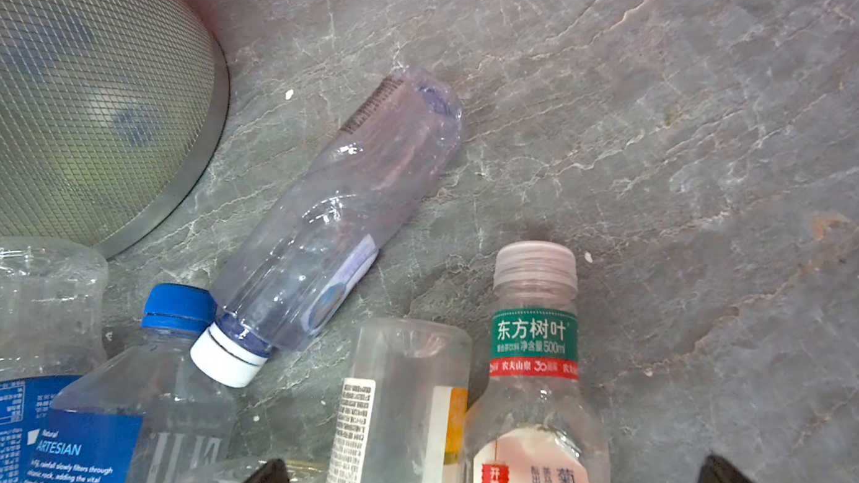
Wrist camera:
**Question:** Suppose the image is mirrored top-to-bottom; is the blue-labelled bottle at [286, 281] then positioned higher in it than the white cap at [224, 361]?
**Answer:** No

**Question:** Of the two sideways gaps around the white cap at [224, 361], is the gap to the left border the larger one?
**Answer:** No

**Question:** Pushing the blue-labelled bottle at [286, 281] rightward: does that bring it nearer the image centre?
**Answer:** Yes

